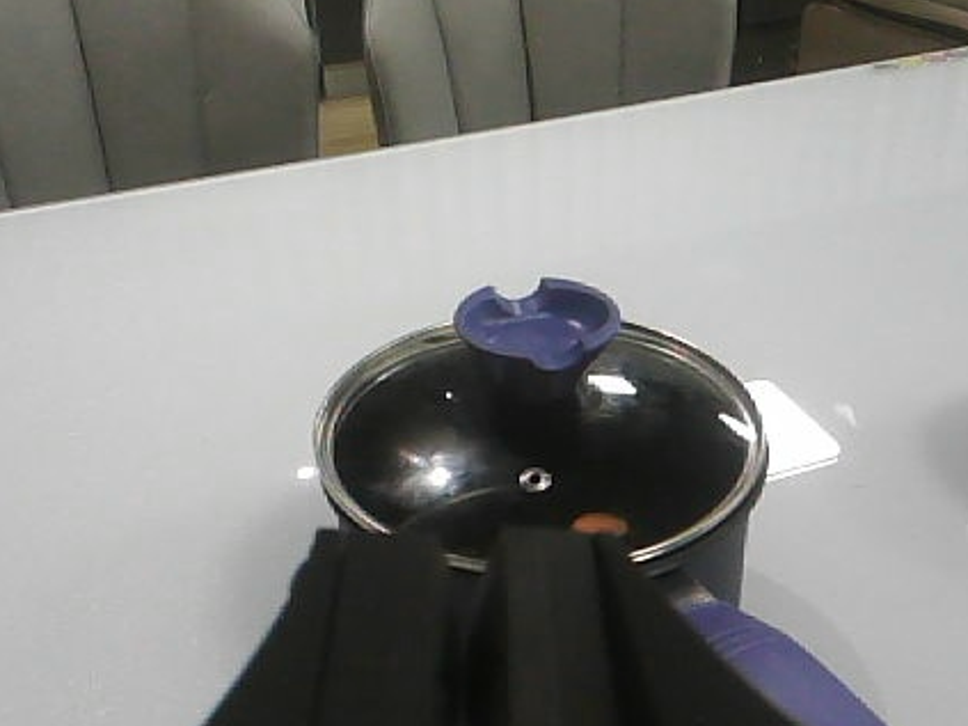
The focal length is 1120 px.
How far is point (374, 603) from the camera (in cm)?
9.8
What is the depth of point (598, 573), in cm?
10.5
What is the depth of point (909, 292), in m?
0.697
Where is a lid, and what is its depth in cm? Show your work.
Pixel: (646, 452)
Endpoints: (316, 449), (765, 443)
Size in the image = sqrt((765 - 316)^2 + (449 - 443)^2) = 449 px
Physical size: about 16.8 cm
Depth = focal length * physical size / size in the image = 1120 * 16.8 / 449 = 41.9 cm
